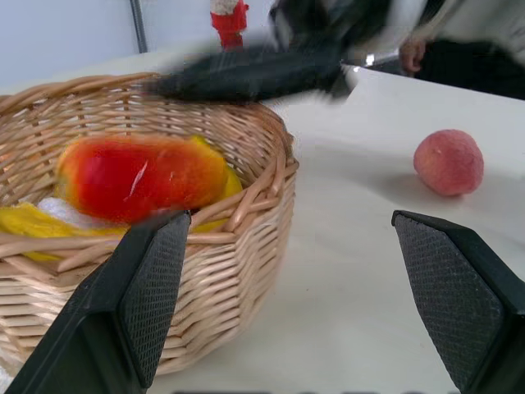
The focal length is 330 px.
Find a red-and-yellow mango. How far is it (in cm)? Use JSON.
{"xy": [139, 176], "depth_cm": 17.5}
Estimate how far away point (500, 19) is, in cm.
16.3
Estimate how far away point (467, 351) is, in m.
0.07
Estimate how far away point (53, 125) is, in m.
0.23
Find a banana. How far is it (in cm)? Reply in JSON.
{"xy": [34, 221], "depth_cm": 17.9}
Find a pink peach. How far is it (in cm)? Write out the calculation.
Position in the image: (448, 162)
Opposite edges: (448, 129), (448, 196)
Apparent size = 196 − 129 = 67 px
True size ≈ 6.5 cm
Depth = focal length × true size / apparent size = 330 × 6.5 / 67 = 32.0 cm
